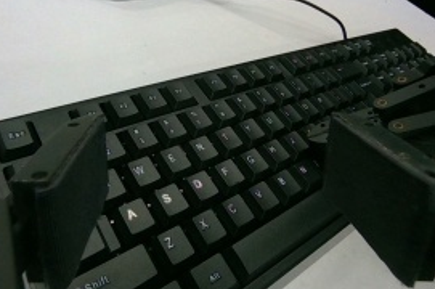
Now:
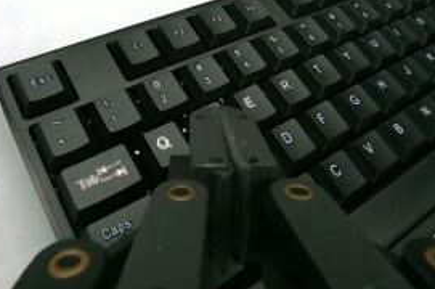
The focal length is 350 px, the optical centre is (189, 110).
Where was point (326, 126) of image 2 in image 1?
[228, 176]
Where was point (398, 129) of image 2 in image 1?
[282, 181]
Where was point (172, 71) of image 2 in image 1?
[116, 133]
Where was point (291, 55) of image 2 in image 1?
[206, 126]
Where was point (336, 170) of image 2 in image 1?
[232, 208]
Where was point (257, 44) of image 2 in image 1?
[181, 117]
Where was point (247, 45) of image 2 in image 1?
[174, 117]
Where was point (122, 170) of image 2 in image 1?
hidden
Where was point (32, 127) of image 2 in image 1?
[6, 169]
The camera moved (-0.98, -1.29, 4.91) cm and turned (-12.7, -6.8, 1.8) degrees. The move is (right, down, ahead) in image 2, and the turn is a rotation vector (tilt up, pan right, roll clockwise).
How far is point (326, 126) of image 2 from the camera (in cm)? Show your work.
Same point in image 1: (228, 176)
Lens distortion: small
Corrected for the turn = (228, 176) rotated by (12.7, 6.8, -1.8) degrees = (271, 96)
Shift in x = 271 - 326 = -55 px
Pixels from centre = 271 - 189 = 82 px
Depth = (focal length * move right - pixels from centre * move ahead) / shift = (350 * (-0.98) - 82 * 4.91) / (-55) = (-343 - 402.62) / (-55) = -745.62 / (-55) = 13.6 cm
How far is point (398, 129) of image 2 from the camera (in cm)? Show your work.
Same point in image 1: (282, 181)
Lens distortion: small
Corrected for the turn = (282, 181) rotated by (12.7, 6.8, -1.8) degrees = (327, 100)
Shift in x = 327 - 398 = -71 px
Pixels from centre = 327 - 189 = 138 px
Depth = (focal length * move right - pixels from centre * move ahead) / shift = (350 * (-0.98) - 138 * 4.91) / (-71) = (-343 - 677.58) / (-71) = -1020.58 / (-71) = 14.4 cm
